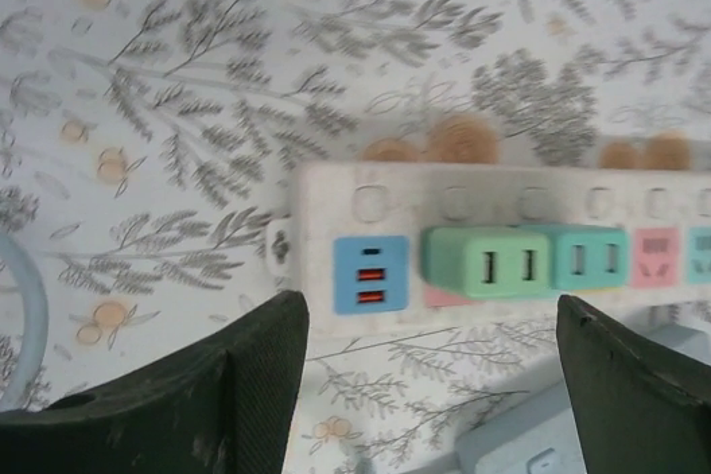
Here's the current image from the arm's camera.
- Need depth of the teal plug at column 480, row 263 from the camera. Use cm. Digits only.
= 20.3
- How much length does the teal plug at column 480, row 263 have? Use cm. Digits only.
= 5.5
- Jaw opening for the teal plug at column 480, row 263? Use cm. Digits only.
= 2.8
